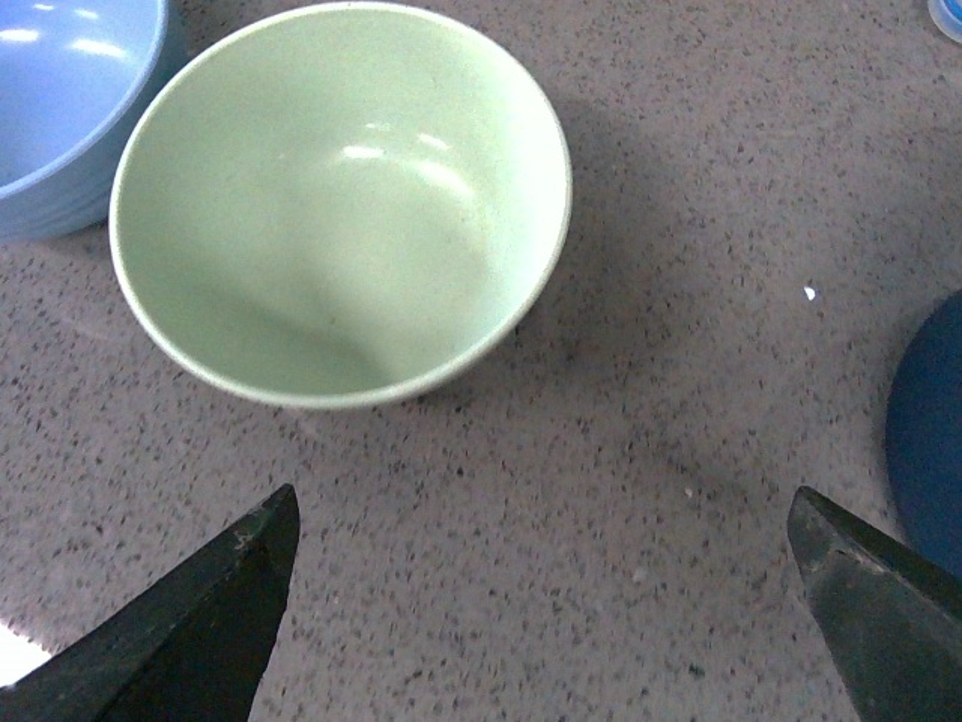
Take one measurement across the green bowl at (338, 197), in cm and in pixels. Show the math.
Physical size ≈ 12.9 cm
Edge pixels: (110, 205), (570, 205)
Size in pixels = 570 - 110 = 460 px
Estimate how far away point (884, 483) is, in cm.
19.6
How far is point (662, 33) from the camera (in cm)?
25.4
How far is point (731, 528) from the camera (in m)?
0.193
